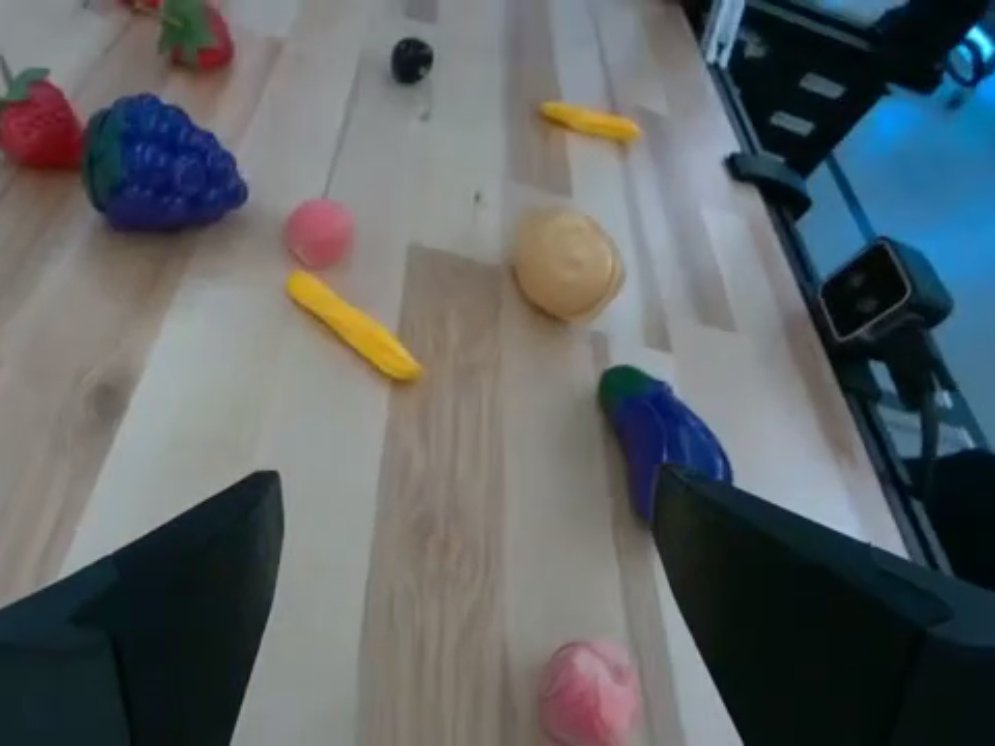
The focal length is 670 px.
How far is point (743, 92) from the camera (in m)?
0.686
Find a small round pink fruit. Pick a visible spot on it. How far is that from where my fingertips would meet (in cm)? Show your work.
Where the fingertips would meet: at (465, 497), depth ≈ 11.0 cm
Small round pink fruit: at (320, 226), depth ≈ 27.6 cm
Forward = object depth - fingertip depth = 27.6 - 11.0 = 16.6 cm
Right of the fingertips ≈ -4.4 cm
Down from the fingertips ≈ -8.2 cm
Distance = √(forward² + right² + down²) = √(16.6² + (-4.4)² + (-8.2)²) = 19.0 cm
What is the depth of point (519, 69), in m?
0.452
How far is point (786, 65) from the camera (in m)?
0.663
